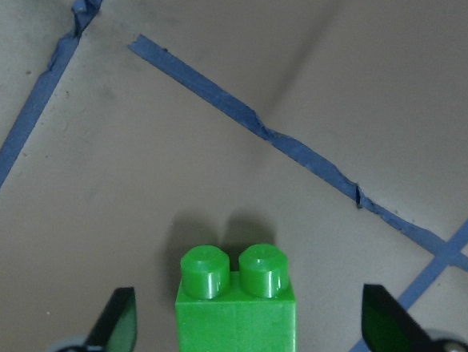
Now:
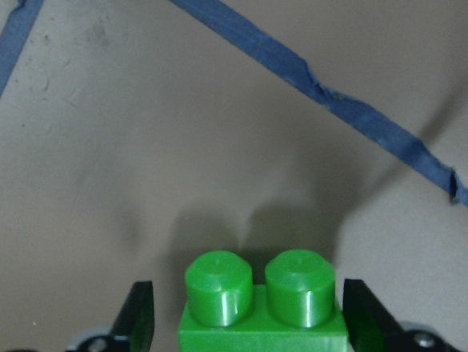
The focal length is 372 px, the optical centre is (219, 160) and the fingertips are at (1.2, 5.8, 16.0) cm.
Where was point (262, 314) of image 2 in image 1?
[236, 290]
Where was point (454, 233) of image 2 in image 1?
[361, 229]
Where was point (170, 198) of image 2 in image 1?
[162, 208]
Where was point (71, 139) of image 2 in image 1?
[84, 167]
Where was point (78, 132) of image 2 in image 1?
[89, 161]
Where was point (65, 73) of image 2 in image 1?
[80, 118]
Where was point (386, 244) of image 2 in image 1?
[315, 238]
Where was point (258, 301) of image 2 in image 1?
[233, 280]
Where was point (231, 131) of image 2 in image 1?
[205, 160]
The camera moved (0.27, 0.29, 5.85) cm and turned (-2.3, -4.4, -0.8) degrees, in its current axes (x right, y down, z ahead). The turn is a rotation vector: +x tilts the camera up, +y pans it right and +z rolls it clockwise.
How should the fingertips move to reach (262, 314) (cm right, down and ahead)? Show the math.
Match in image 1: (236, 290)
Lens distortion: small
With the camera's turn undone = (236, 290) rotated by (2.3, 4.4, 0.8) degrees = (263, 275)
Parallax in y = 275 − 314 = -39 px
Pixels from centre = 275 − 160 = 115 px
Depth = (focal length × move down − pixels from centre × move ahead) / parallax = (372 × 0.29 − 115 × 5.85) / (-39) = (107.88 − 672.75) / (-39) = -564.87 / (-39) = 14.5 cm
Right of the camera = (x − centre x) × depth / focal length = (262 − 219) × 14.5 / 372 = 1.7 cm
Down from the camera = (y − centre y) × depth / focal length = (314 − 160) × 14.5 / 372 = 6.0 cm
From the fingertips = (right, down, depth) − fingertips = (1.7, 6.0, 14.5) − (1.2, 5.8, 16.0) = (0.5, 0.2, -1.5) cm
Between the fingers? yes
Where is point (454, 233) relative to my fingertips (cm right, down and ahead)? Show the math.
Match in image 1: (361, 229)
Lens distortion: small
With the camera's turn undone = (361, 229) rotated by (2.3, 4.4, 0.8) degrees = (393, 218)
Parallax in x = 393 − 454 = -61 px
Pixels from centre = 393 − 219 = 174 px
Depth = (focal length × move right − pixels from centre × move ahead) / parallax = (372 × 0.27 − 174 × 5.85) / (-61) = (100.44 − 1017.9) / (-61) = -917.46 / (-61) = 15.0 cm
Right of the camera = (x − centre x) × depth / focal length = (454 − 219) × 15.0 / 372 = 9.5 cm
Down from the camera = (y − centre y) × depth / focal length = (233 − 160) × 15.0 / 372 = 2.9 cm
From the fingertips = (right, down, depth) − fingertips = (9.5, 2.9, 15.0) − (1.2, 5.8, 16.0) = (8.3, -2.9, -1.0) cm
Between the fingers? no
